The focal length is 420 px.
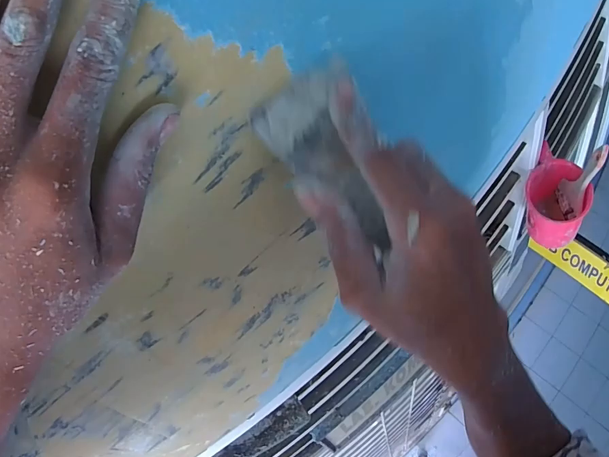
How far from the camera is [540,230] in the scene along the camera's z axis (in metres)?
0.712

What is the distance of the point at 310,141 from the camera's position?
0.724 feet

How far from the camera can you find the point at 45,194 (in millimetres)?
108

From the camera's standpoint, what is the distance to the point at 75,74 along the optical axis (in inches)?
4.47

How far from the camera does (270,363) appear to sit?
0.373m

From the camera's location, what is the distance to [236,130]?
0.207m

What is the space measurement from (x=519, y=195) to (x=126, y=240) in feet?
2.663

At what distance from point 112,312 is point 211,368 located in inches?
4.76

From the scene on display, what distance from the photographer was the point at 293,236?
28.8cm

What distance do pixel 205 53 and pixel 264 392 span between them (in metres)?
0.335

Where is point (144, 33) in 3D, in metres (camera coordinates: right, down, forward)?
(-0.063, -0.079, 0.147)

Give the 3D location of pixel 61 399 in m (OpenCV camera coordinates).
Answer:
(-0.150, 0.118, 0.224)

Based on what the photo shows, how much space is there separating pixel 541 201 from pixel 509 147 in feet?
1.070

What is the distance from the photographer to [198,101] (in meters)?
0.182

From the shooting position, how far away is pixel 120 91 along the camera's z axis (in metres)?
0.154

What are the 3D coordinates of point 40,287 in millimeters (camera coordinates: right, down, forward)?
(-88, 23, 122)

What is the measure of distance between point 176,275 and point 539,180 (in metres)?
0.741
